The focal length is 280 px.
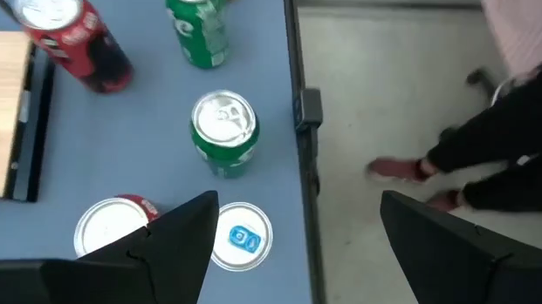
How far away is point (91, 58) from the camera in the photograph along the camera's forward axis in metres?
0.302

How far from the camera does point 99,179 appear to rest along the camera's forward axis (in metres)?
0.344

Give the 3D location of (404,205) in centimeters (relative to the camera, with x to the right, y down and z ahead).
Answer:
(4.3, 1.7, 9.0)

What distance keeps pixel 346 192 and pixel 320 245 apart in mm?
879

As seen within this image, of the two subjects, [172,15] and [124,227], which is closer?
[124,227]

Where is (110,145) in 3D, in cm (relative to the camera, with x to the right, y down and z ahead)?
(-20.3, -0.8, 35.6)

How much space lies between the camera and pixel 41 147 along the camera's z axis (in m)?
0.340

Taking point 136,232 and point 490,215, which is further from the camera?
point 490,215

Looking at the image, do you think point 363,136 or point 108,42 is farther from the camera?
point 363,136

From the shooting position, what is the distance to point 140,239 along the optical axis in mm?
66

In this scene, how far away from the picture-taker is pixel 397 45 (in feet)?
4.625

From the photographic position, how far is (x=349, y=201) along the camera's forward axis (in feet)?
3.923

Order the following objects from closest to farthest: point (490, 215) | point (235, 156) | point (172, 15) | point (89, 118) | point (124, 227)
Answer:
point (124, 227), point (235, 156), point (172, 15), point (89, 118), point (490, 215)

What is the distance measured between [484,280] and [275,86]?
1.204 feet

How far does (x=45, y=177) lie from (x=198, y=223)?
35.1cm

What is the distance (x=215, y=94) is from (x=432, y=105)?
138.5cm

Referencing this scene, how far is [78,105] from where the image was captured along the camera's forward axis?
36.2cm

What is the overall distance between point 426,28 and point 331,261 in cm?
127.0

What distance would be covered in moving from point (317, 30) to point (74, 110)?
1237mm

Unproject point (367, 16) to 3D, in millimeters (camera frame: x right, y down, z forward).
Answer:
(494, -694, 1432)

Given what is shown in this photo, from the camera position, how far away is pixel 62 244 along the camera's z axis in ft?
1.041

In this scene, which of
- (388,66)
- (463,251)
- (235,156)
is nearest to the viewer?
(463,251)

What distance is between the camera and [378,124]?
4.242ft
